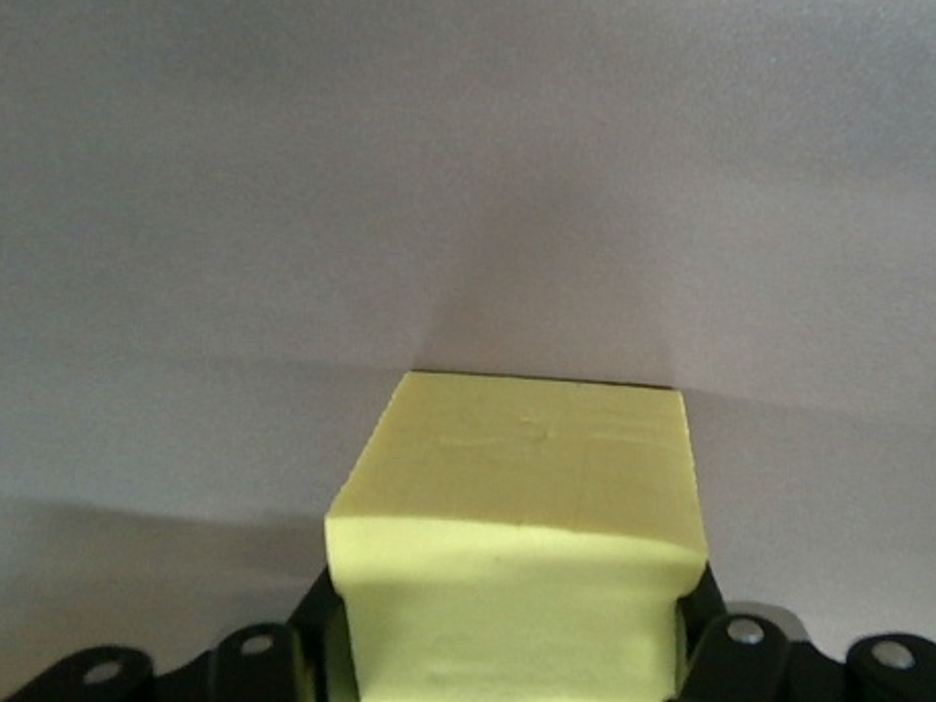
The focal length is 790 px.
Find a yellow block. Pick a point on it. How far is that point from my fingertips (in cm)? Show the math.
Where the fingertips would meet: at (521, 558), depth ≈ 16.4 cm
Yellow block: at (516, 533), depth ≈ 12.5 cm
Ahead = object depth − fingertip depth = 12.5 − 16.4 = -3.9 cm
Right of the fingertips ≈ 0.2 cm
Down from the fingertips ≈ -1.8 cm
Straight-line distance = √(ahead² + right² + down²) = √((-3.9)² + 0.2² + (-1.8)²) = 4.3 cm
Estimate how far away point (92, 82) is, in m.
0.154
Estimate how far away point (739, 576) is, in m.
0.198
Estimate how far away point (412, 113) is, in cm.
15.5
